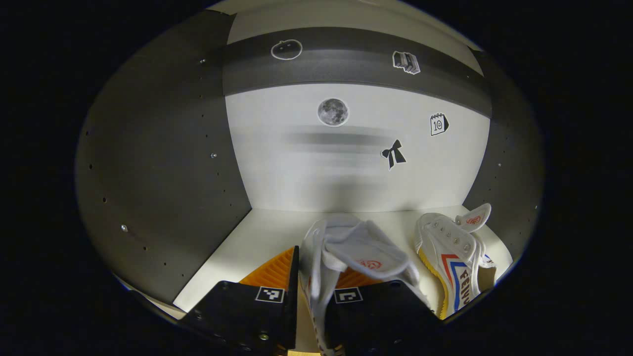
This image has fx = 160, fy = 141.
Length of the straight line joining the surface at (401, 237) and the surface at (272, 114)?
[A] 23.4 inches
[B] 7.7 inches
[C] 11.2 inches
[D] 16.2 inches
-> C
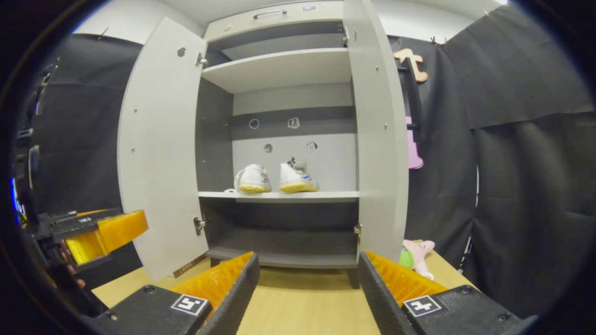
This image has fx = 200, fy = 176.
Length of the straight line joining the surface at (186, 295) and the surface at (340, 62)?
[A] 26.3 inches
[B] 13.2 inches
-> A
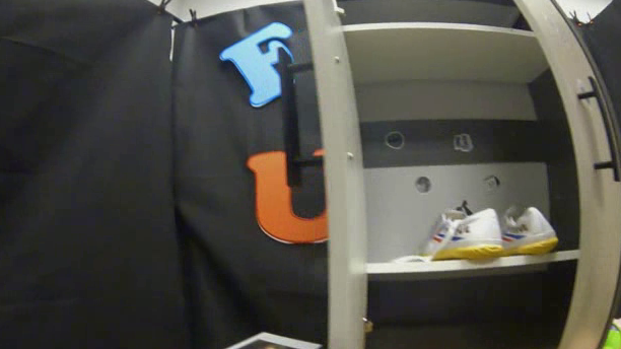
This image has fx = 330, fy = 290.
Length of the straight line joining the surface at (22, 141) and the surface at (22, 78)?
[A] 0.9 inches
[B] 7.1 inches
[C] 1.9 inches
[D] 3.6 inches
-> B
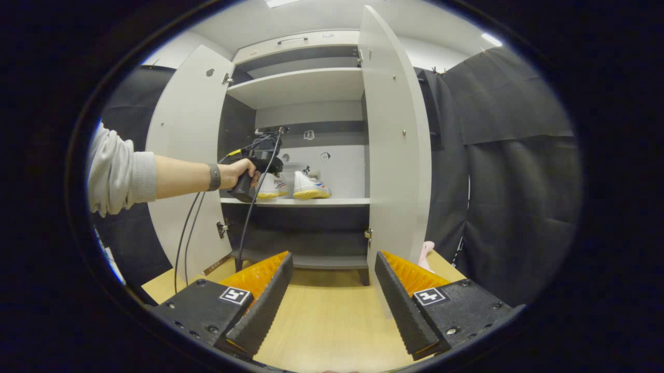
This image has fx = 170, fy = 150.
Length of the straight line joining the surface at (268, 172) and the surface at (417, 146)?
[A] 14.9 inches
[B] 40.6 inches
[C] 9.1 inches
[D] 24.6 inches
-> A
